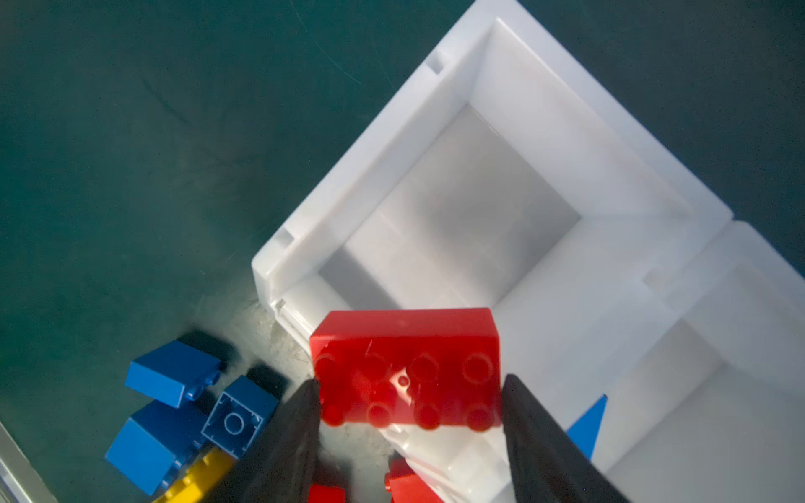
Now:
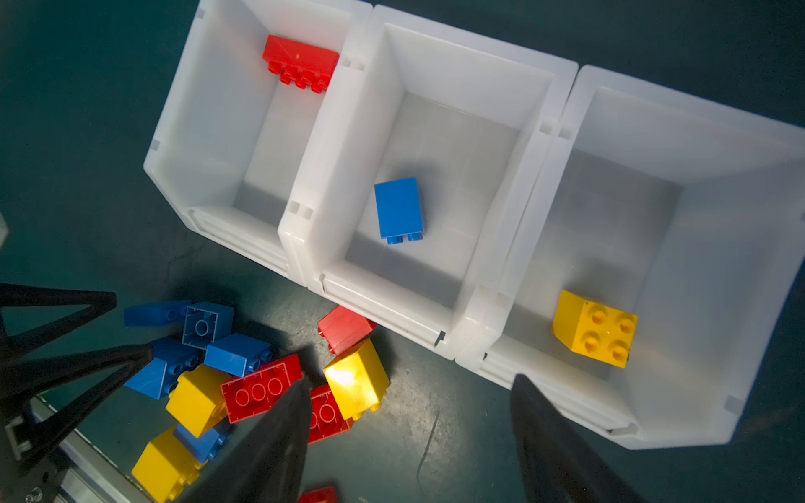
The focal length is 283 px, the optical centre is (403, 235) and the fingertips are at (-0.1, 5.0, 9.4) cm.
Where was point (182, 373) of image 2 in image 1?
[189, 467]
